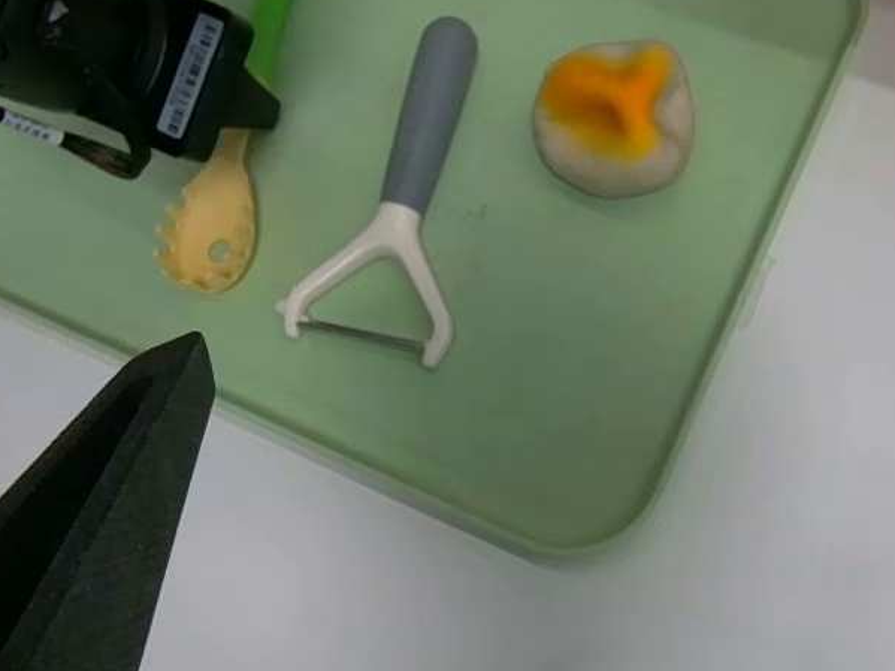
Question: Give me the width of the food at pixel [616, 90], please.
Answer: 0.058 meters

